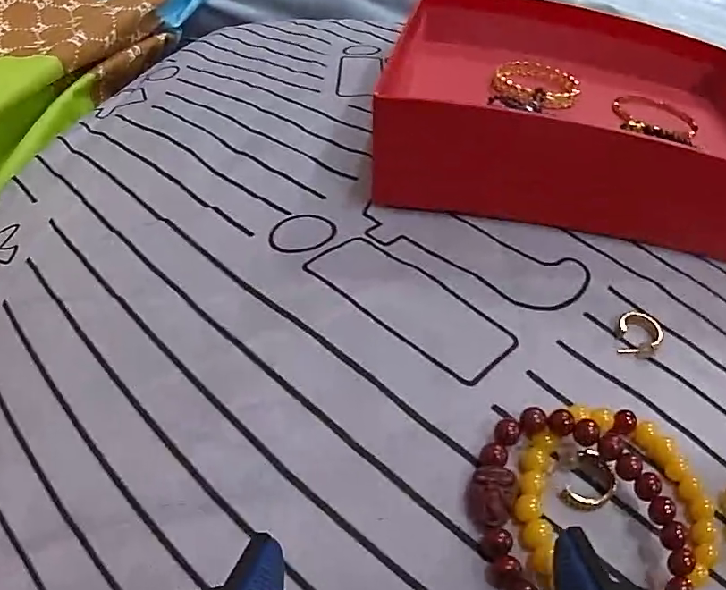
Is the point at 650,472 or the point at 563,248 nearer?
the point at 650,472

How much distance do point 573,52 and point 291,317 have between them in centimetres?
33.0

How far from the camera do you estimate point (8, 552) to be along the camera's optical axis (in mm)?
120

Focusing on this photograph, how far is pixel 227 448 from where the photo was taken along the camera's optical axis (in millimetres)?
146

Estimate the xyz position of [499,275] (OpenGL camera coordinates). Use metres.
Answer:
(0.049, 0.008, -0.196)

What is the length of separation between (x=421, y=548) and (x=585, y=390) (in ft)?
0.242

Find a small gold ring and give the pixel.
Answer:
[640, 332]

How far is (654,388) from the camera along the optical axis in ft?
0.525

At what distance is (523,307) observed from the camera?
185mm

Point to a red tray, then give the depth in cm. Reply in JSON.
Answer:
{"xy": [595, 189], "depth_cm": 20.0}

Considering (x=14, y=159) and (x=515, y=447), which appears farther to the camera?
(x=14, y=159)

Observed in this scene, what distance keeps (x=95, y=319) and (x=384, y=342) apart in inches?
4.10

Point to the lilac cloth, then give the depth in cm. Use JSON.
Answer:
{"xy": [202, 440], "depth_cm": 14.8}

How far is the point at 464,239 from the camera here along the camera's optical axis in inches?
8.33

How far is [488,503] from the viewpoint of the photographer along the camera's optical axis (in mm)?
129

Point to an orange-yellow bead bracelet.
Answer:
(685, 493)

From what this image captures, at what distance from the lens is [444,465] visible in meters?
0.142

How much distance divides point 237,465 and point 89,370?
6.5 centimetres

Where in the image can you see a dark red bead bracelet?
(506,529)

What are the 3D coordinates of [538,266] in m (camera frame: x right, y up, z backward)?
(0.065, 0.012, -0.200)

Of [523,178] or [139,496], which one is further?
[523,178]

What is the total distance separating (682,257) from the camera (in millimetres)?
209
